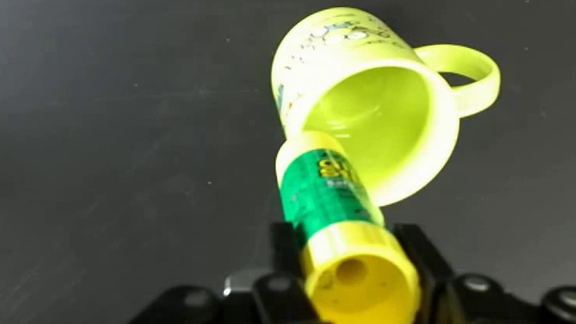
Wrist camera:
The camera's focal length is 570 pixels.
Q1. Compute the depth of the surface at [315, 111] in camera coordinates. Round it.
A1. The camera is 36 cm from the surface at [315, 111].

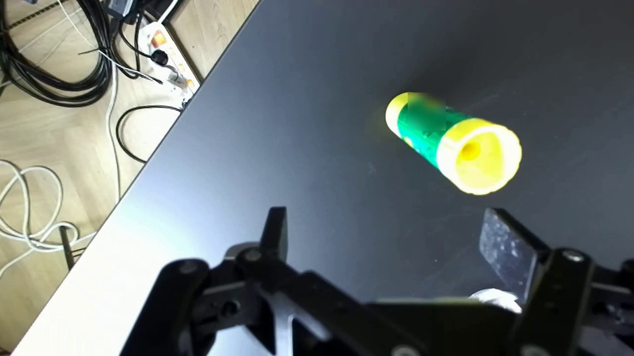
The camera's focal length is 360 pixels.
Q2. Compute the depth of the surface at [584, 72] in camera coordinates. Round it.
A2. The camera is 26 cm from the surface at [584, 72].

